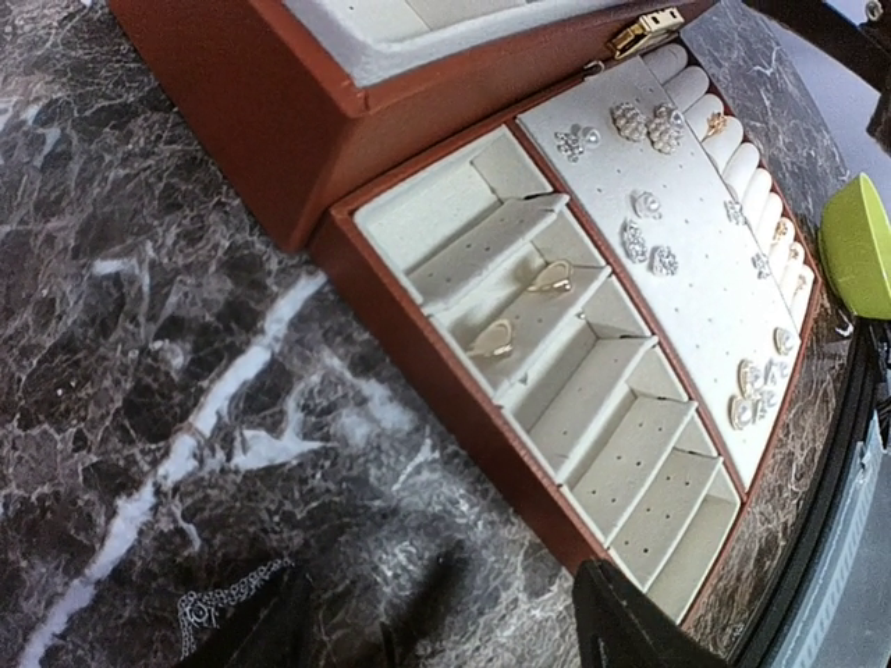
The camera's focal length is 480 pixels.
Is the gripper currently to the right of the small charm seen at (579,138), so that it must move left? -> No
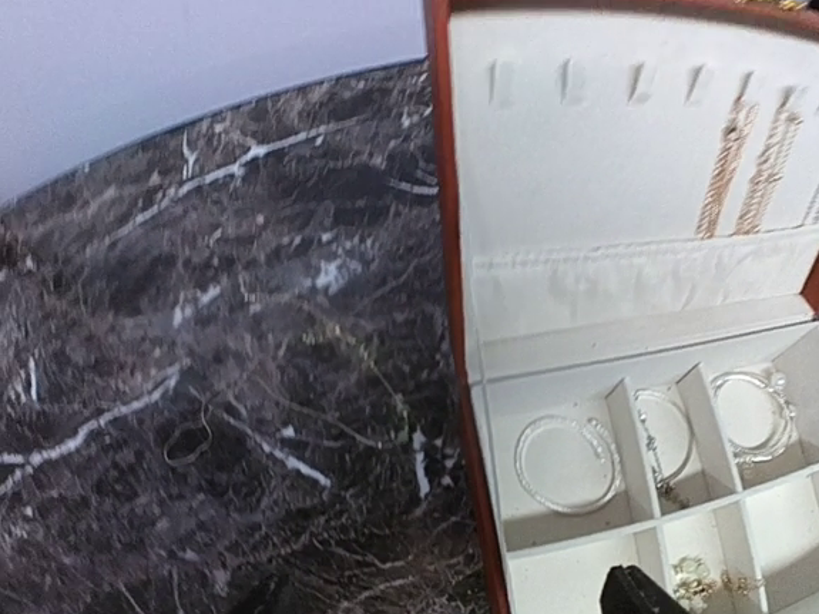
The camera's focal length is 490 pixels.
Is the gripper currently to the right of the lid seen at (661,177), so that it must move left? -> No
